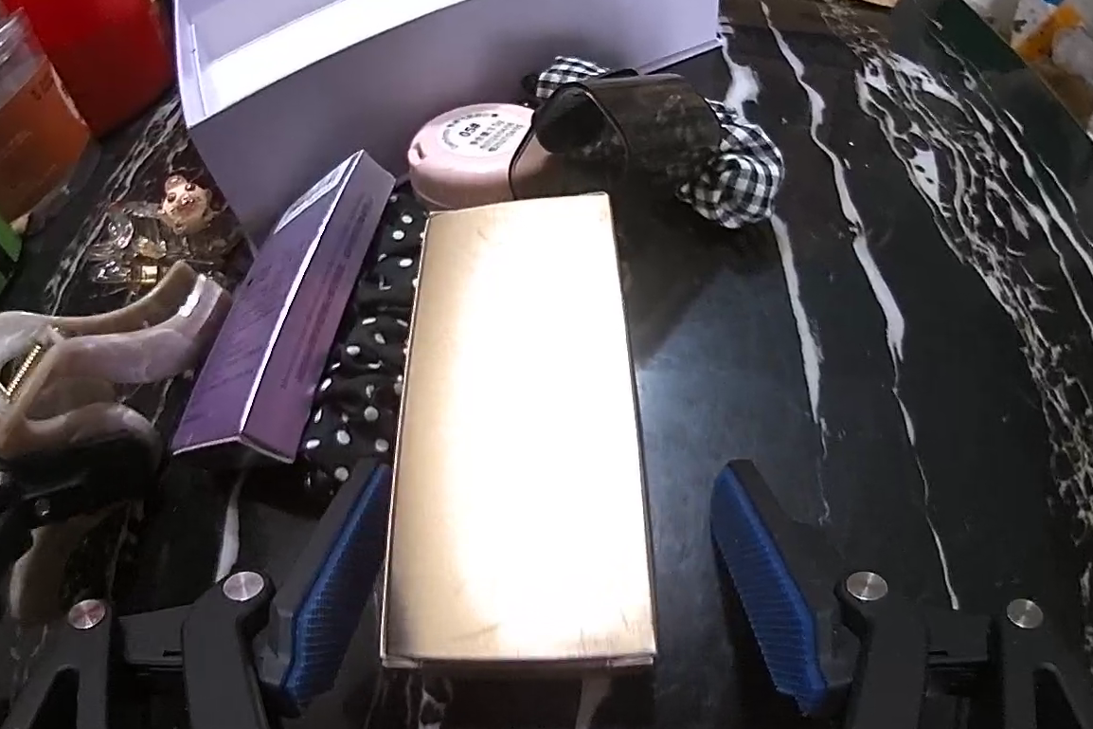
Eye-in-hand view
### how wide would u say the gold box @ <517, 526> is
I need it in centimeters. Answer in a sentence.
It's about 4.3 centimeters across.

### How far off is the gold box @ <517, 526> from the purple carton @ <254, 390>? I need it in centimeters. Answer in a sentence.
I'd say 6.5 centimeters.

### Estimate how far from the lens the gold box @ <517, 526> is. I need it in centimeters. Tell me briefly.
About 9.0 centimeters from the camera.

